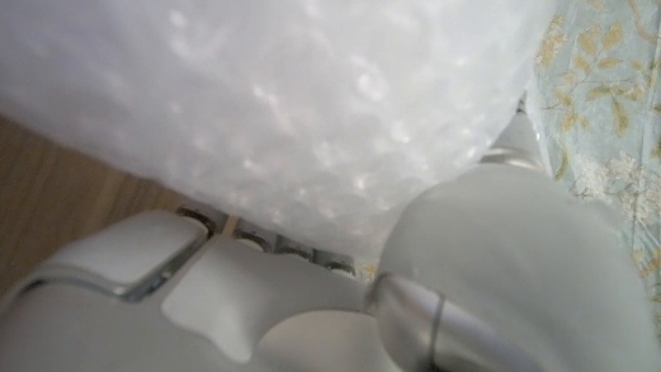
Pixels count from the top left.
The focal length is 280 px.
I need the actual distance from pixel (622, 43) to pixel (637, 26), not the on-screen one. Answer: About 3.2 centimeters
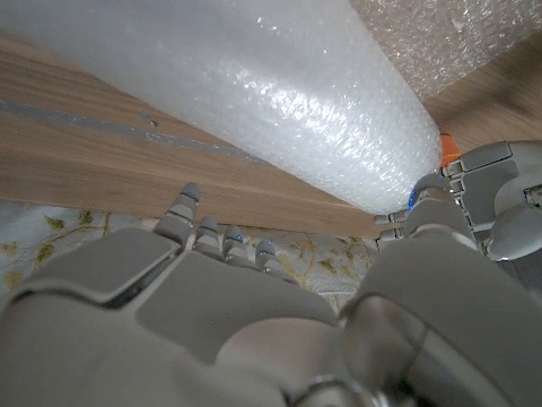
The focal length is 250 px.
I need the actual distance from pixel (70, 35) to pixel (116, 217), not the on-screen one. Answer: About 47.3 centimeters
